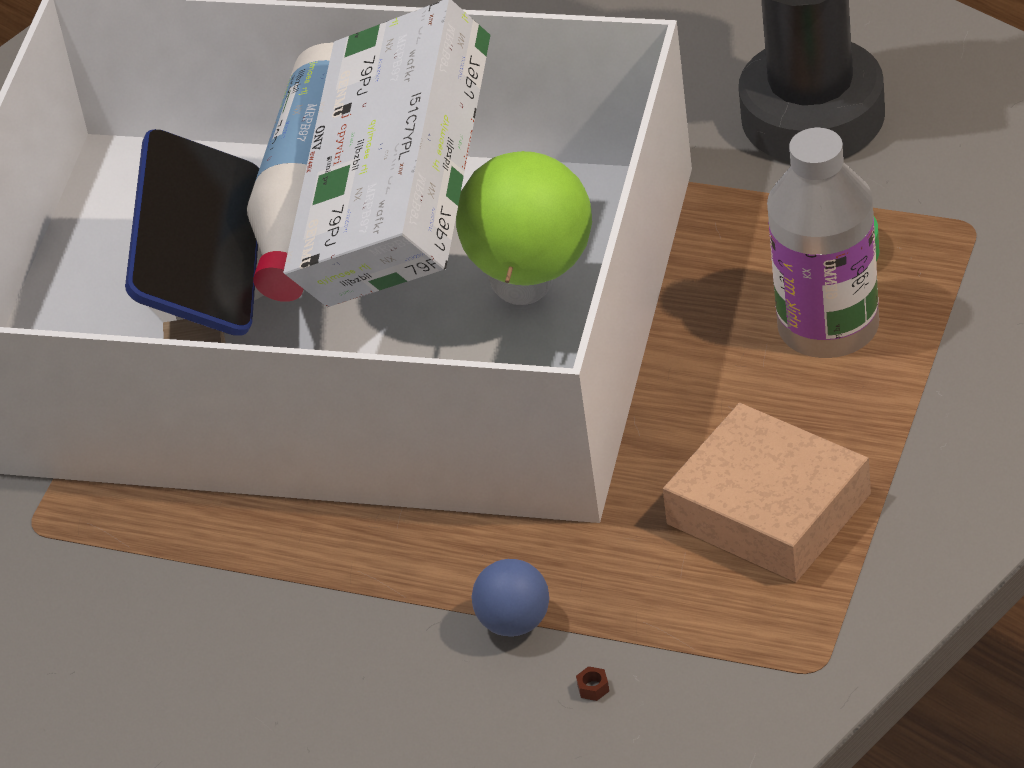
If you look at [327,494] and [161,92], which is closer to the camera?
[327,494]

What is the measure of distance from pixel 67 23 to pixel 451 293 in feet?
1.005

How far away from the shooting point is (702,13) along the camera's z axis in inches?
93.92

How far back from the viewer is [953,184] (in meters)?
2.244

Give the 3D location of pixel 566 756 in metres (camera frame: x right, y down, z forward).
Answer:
(0.029, 0.200, 1.962)

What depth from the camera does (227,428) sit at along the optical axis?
208.6 centimetres

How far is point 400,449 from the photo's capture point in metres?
2.068

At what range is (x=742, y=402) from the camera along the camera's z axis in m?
2.132

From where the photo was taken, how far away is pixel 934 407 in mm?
2113

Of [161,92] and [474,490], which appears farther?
[161,92]

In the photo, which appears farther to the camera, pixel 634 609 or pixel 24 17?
pixel 24 17

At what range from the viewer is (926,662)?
198.4cm

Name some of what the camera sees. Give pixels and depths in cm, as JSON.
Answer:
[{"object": "box", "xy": [388, 154], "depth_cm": 209.0}, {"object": "nut", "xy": [591, 677], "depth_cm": 199.4}]

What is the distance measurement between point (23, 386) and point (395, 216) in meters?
0.239

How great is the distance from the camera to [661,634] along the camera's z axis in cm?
201.4

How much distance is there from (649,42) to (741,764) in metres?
0.486

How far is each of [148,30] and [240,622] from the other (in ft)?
1.409

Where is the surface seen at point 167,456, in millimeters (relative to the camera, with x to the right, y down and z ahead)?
(-199, 42, 2115)
